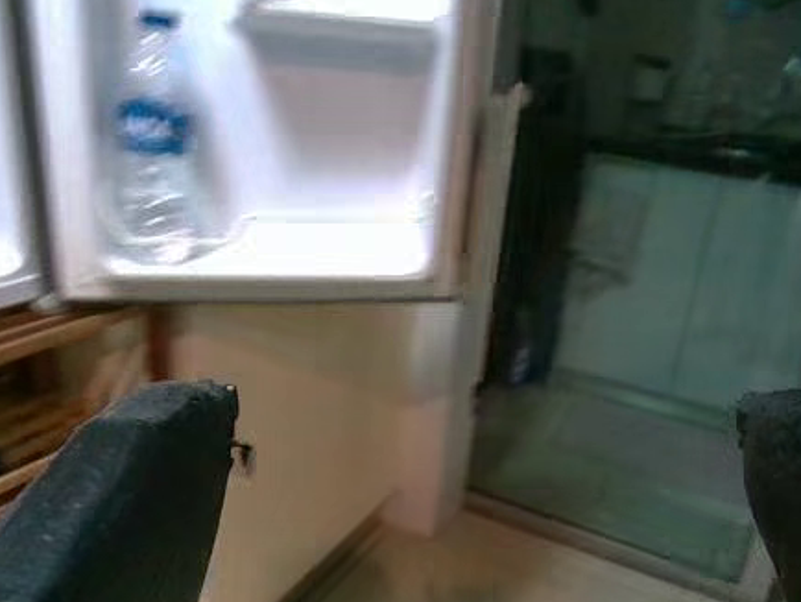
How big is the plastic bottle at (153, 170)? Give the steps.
Physical span ≈ 20.6 cm
Endpoints: (153, 12), (153, 263)
Apparent span = 263 − 12 = 251 px
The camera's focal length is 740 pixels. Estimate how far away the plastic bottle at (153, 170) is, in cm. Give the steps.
Depth = focal length × physical span / apparent span = 740 × 20.6 / 251 = 60.7 cm
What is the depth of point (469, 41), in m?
0.679
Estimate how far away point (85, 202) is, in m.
0.657
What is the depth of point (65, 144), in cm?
64.6
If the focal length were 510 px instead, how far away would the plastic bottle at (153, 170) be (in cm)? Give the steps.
Depth = focal length × physical span / apparent span = 510 × 20.6 / 251 = 41.9 cm
